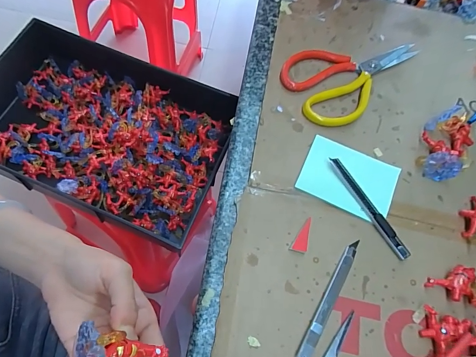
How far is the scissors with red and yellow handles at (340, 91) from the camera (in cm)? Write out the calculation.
Opposite edges: (284, 62), (415, 55)
Actual span parallel to the image plane ≈ 16.5 cm
Span in the image = √((415 − 284)² + (62 − 55)²) = 131 px
Focal length ≈ 300 px
Distance = focal length × actual span / span in the image = 300 × 16.5 / 131 = 37.8 cm
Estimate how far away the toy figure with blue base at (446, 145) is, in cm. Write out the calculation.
Opposite edges: (448, 108), (447, 180)
Actual span parallel to the image plane ≈ 8.1 cm
Span in the image = √((448 − 447)² + (180 − 108)²) = 72 px
Distance = focal length × actual span / span in the image = 300 × 8.1 / 72 = 33.8 cm
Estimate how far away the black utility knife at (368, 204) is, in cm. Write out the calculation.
Opposite edges: (332, 157), (407, 259)
Actual span parallel to the image plane ≈ 13.3 cm
Span in the image = √((407 − 332)² + (259 − 157)²) = 127 px
Distance = focal length × actual span / span in the image = 300 × 13.3 / 127 = 31.4 cm
